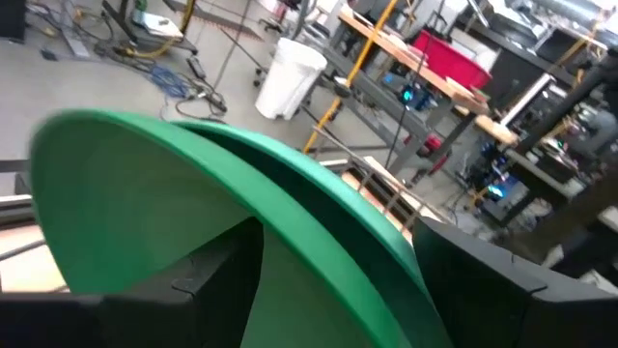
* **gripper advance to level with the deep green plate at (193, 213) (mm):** 31
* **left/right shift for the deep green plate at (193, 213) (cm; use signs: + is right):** -6.4
